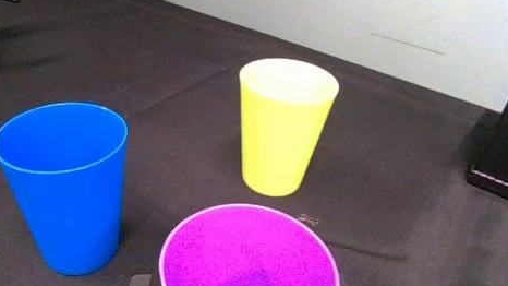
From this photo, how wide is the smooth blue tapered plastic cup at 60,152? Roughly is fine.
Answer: about 6 centimeters
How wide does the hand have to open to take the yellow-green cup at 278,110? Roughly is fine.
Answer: about 5 centimeters
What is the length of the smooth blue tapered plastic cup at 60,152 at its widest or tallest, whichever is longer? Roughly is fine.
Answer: about 9 centimeters
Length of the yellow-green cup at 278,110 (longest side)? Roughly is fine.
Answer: about 9 centimeters
